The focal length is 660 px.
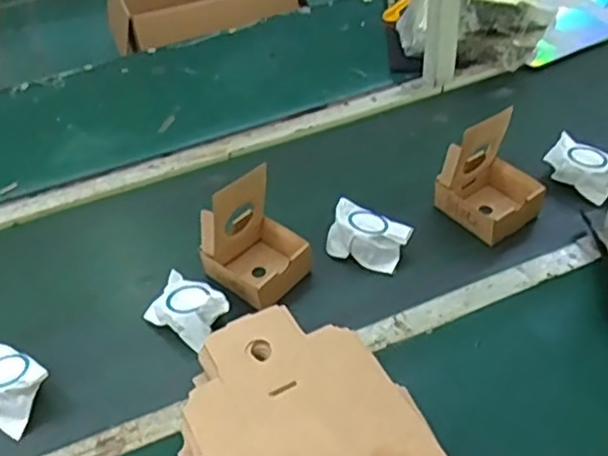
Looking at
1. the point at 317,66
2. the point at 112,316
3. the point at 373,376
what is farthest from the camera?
the point at 317,66

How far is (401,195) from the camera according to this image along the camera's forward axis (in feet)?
3.498

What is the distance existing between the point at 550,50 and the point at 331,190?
1.747ft

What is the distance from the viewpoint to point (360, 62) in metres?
1.293

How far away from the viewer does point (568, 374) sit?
2.757 feet

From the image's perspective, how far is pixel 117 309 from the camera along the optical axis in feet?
3.418

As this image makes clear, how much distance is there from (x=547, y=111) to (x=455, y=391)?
50.2 cm

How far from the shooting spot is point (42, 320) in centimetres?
99.5

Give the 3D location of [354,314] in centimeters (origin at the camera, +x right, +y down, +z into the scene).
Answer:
(6.6, 11.3, 86.2)

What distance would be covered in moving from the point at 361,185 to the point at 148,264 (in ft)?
1.205

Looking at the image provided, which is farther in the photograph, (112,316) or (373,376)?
(112,316)

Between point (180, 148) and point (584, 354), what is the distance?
693 mm

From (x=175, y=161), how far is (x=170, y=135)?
88 millimetres

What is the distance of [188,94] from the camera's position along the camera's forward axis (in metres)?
1.248

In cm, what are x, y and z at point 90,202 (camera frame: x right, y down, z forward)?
(-33.6, -4.0, 102.6)

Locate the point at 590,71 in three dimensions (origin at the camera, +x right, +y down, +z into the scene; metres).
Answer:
(0.483, -0.264, 1.122)

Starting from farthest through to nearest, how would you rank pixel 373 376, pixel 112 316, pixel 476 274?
pixel 112 316 → pixel 476 274 → pixel 373 376

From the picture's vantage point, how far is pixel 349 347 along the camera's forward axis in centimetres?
66.9

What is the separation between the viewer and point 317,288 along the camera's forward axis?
878mm

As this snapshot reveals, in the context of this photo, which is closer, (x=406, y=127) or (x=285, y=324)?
(x=285, y=324)

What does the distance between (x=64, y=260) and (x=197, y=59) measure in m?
0.538

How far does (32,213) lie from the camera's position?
3.299ft

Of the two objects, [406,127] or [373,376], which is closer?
[373,376]
